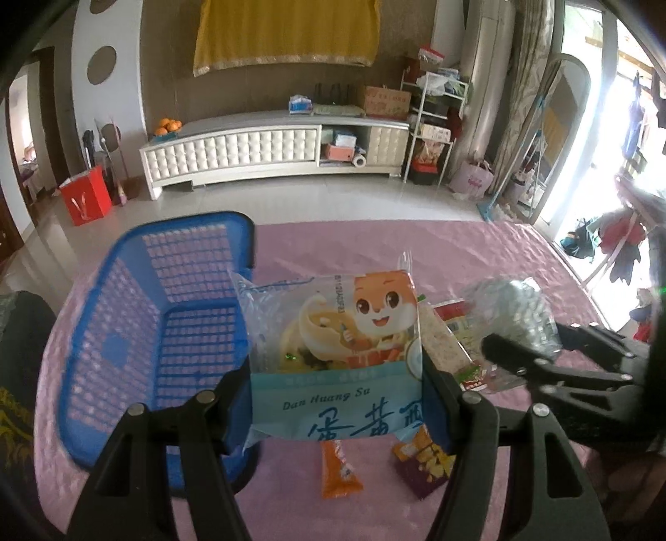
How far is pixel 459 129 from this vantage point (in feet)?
4.391

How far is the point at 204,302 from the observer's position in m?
0.315

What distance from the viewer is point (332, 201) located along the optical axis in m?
1.380

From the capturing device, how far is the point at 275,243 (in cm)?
41.4

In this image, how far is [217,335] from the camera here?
290 mm

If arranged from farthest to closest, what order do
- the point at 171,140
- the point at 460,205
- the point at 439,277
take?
the point at 460,205 > the point at 171,140 > the point at 439,277

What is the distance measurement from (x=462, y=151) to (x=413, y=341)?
6.213 feet

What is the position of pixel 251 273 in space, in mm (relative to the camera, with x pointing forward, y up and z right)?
(204, 5, -72)

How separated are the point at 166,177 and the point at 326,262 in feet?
4.905

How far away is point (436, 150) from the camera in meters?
1.483

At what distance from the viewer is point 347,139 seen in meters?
1.412

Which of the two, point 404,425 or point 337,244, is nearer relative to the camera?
point 404,425

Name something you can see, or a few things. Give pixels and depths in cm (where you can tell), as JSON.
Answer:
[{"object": "hanging yellow cloth", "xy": [287, 33]}, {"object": "fox-print bag", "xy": [333, 345], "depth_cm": 9.5}]

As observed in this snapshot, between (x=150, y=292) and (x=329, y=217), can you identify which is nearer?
(x=150, y=292)

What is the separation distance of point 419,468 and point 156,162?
1.783 meters

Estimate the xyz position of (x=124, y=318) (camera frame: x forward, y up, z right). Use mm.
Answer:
(211, -45, -240)

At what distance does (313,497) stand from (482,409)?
0.210m

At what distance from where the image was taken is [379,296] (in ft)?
0.333
